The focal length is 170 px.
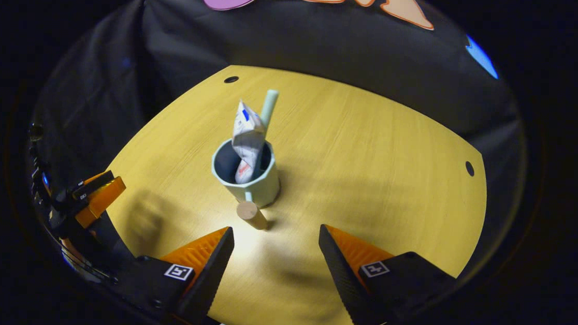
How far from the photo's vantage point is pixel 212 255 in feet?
0.28

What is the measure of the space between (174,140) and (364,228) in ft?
1.54

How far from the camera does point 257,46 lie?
443mm

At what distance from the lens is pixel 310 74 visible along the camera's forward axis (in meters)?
0.49

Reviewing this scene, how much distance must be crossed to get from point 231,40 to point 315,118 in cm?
49.3

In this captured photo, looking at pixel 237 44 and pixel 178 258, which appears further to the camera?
pixel 237 44

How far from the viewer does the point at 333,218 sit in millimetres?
236

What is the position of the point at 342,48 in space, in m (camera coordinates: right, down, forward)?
(0.162, -0.364, 0.346)

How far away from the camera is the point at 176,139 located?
354 mm

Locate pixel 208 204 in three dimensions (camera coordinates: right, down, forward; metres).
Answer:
(-0.141, 0.085, 0.261)

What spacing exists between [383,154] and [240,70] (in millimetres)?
605

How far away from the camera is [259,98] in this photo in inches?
16.48

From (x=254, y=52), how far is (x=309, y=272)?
28.06 inches

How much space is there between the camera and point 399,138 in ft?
1.02

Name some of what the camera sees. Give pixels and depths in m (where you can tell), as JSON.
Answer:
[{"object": "bench", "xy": [384, 178], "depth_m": 0.264}, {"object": "cup", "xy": [255, 186]}]

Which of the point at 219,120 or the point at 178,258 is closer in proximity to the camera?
the point at 178,258

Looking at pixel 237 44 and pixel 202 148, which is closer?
pixel 202 148

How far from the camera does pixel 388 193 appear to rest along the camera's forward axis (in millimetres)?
247
